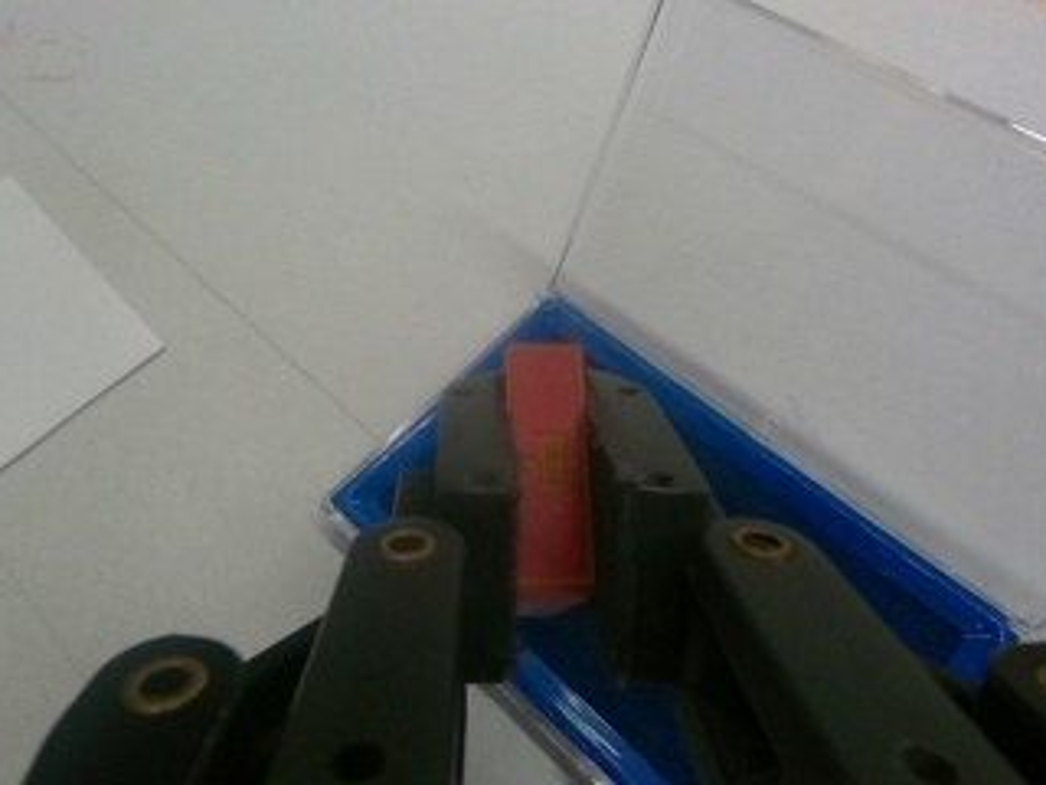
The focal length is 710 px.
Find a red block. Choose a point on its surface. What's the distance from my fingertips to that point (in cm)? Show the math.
Where the fingertips would meet: at (532, 433), depth ≈ 11.2 cm
Red block: at (547, 387), depth ≈ 9.9 cm
Forward = object depth - fingertip depth = 9.9 - 11.2 = -1.3 cm
Right of the fingertips ≈ 0.1 cm
Down from the fingertips ≈ -0.7 cm
Distance = √(forward² + right² + down²) = √((-1.3)² + 0.1² + (-0.7)²) = 1.5 cm
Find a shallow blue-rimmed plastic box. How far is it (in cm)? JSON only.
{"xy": [612, 717], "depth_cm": 14.7}
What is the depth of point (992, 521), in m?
0.179
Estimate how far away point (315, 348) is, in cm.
21.3
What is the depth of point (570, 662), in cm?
15.2
